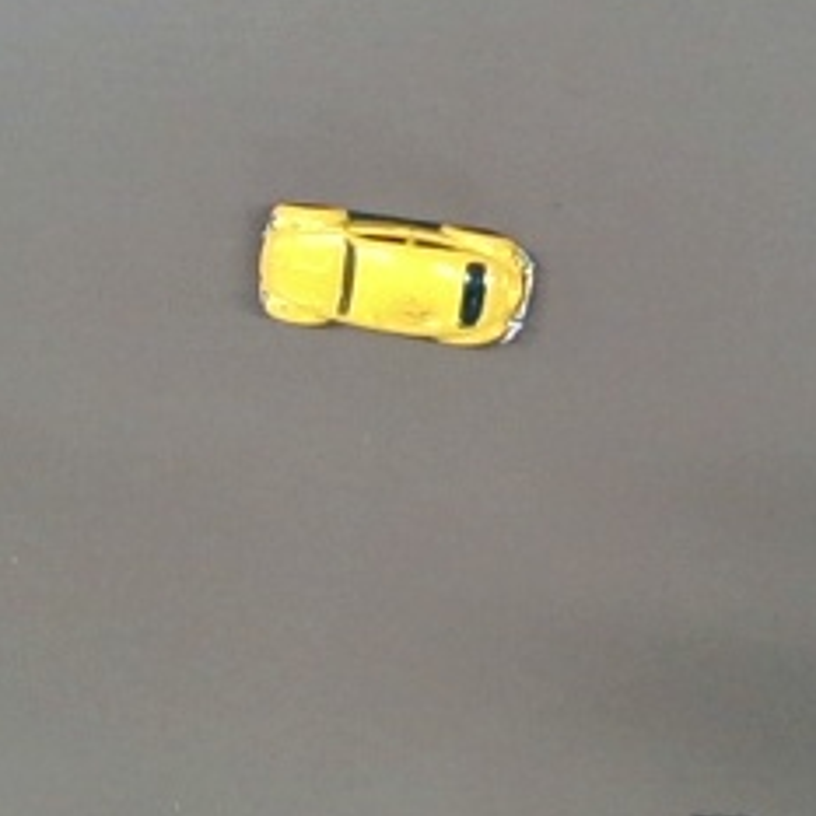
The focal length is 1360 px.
> Tell me how wide the car at (400,274) is. (Unit: mm)
44
> Range to the car at (400,274) in mm?
525
> I'm curious how long the car at (400,274) is. (Unit: mm)
108
